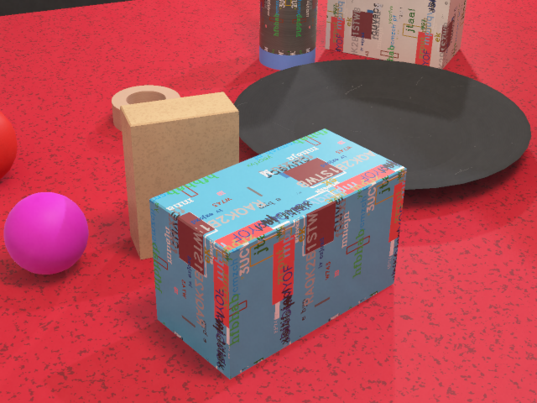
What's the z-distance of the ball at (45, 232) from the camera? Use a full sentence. Along the camera's viewing axis, the ball at (45, 232) is 48.9 centimeters out.
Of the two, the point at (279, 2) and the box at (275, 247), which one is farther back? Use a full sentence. From the camera's viewpoint, the farther of the point at (279, 2) and the box at (275, 247) is the point at (279, 2).
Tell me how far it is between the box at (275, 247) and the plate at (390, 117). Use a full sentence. As the crow flies, the box at (275, 247) to the plate at (390, 117) is 31.1 centimeters.
